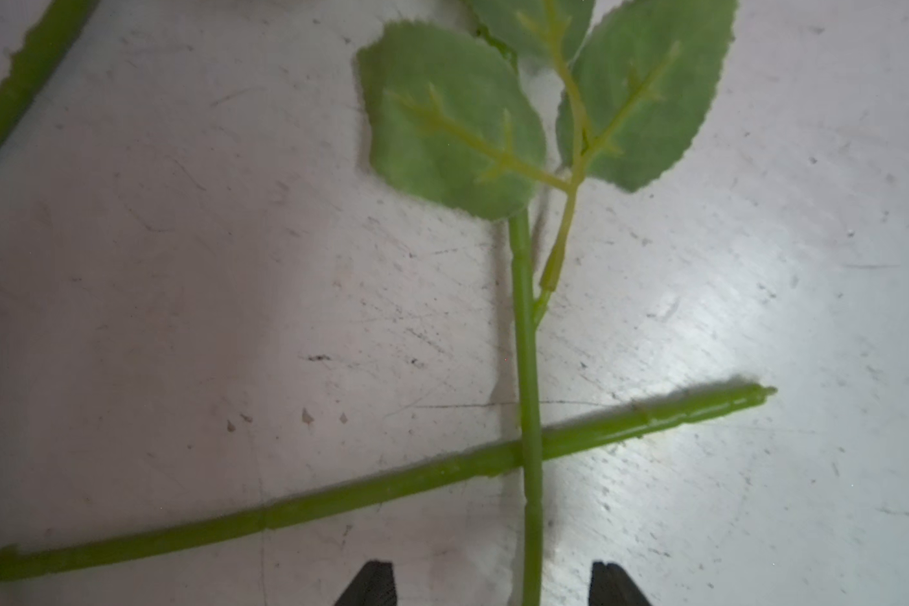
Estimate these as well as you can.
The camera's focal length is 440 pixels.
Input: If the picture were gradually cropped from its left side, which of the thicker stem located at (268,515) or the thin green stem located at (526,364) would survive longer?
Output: the thin green stem
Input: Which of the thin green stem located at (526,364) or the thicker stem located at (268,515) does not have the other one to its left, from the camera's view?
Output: the thicker stem
